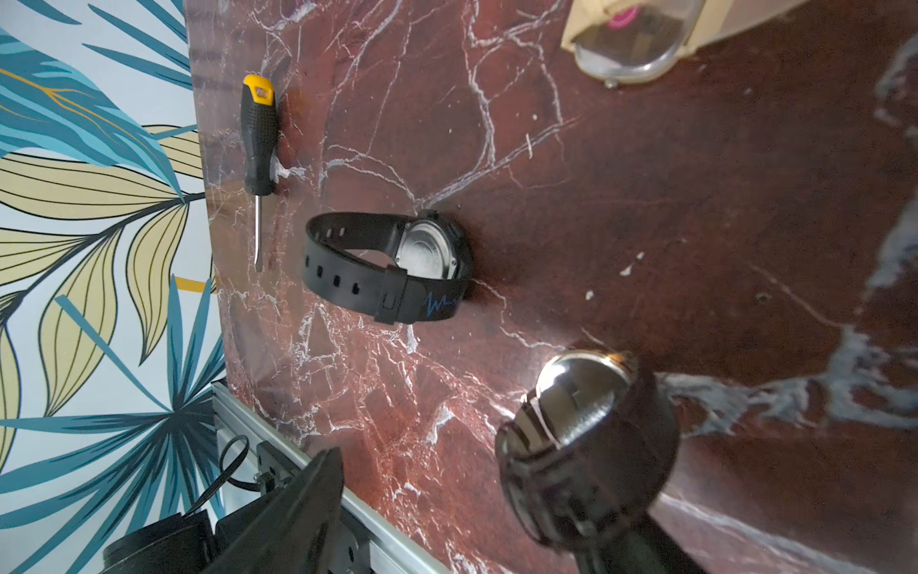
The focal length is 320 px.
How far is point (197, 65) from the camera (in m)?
0.39
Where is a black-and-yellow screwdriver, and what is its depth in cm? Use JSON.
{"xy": [259, 114], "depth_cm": 25.5}
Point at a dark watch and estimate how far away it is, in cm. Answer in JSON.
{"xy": [409, 292], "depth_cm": 12.4}
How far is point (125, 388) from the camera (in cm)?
43.6
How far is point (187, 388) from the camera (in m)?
0.49
